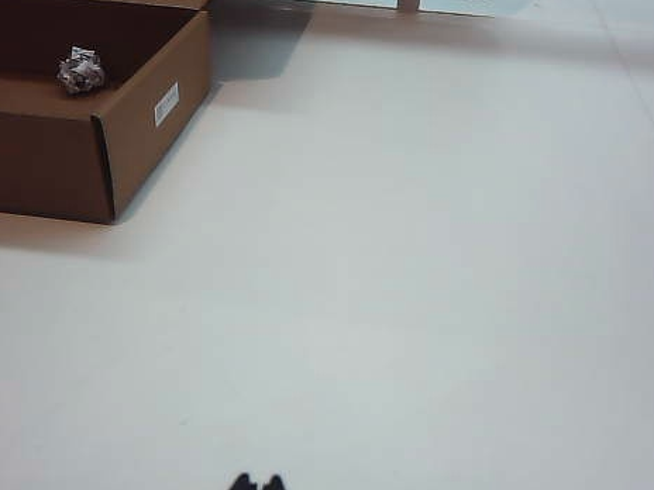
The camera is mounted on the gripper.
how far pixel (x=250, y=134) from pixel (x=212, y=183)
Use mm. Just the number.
68
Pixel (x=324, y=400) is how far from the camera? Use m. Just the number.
0.260
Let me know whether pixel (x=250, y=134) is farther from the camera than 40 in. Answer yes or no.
No
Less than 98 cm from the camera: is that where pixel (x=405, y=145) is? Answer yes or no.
Yes
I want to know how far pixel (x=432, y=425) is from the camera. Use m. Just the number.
0.253
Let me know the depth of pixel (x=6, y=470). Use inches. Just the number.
8.9
